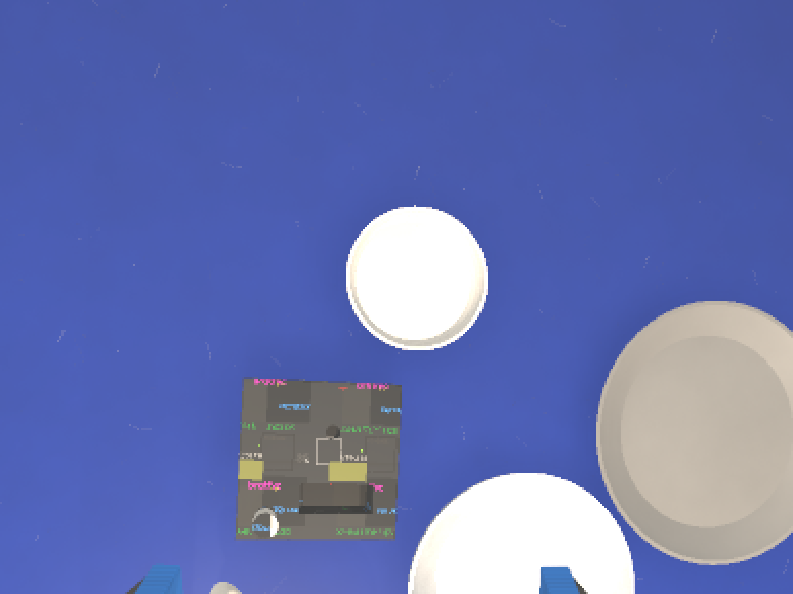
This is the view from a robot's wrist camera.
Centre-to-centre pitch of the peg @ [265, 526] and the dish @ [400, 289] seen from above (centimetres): 17.8
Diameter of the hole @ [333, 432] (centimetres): 0.9
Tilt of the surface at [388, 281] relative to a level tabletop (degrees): 0
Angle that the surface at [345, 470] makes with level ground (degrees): 0
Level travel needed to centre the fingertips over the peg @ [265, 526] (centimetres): 4.4
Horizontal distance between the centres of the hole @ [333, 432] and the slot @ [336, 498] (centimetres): 3.9
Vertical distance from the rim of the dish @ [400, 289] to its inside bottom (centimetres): 1.4
